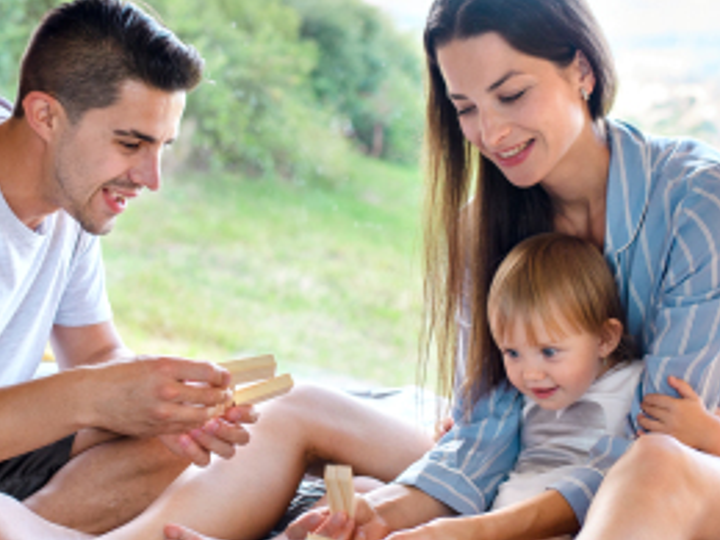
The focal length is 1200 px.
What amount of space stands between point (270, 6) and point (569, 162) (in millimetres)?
3604

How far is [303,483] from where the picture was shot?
2.24 metres

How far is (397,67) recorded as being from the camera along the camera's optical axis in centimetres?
522

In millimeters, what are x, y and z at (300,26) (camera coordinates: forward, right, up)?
(5315, -266, 1084)

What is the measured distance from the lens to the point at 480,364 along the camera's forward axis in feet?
6.39

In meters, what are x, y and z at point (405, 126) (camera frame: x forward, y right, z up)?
(5.19, 0.20, 0.62)

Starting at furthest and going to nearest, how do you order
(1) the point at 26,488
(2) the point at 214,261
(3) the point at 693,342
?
(2) the point at 214,261, (1) the point at 26,488, (3) the point at 693,342

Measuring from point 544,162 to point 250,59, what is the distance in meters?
3.70

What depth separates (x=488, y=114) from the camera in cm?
180

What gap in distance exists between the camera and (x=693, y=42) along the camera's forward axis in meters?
4.45

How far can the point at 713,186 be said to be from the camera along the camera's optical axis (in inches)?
70.1

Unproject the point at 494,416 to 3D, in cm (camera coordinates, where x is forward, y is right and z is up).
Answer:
(192, 21, -23)

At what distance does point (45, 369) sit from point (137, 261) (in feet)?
9.94

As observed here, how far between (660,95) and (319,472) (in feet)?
9.01

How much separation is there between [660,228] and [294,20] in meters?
3.72

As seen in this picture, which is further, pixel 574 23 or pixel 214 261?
pixel 214 261

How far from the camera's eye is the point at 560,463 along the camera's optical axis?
6.06 feet

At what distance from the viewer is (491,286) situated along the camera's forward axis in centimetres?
192

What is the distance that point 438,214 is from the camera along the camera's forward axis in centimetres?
205

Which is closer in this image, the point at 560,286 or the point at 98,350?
the point at 560,286

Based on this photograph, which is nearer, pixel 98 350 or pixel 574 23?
pixel 574 23

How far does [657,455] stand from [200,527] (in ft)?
2.42

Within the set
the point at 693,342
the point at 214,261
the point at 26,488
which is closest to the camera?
the point at 693,342
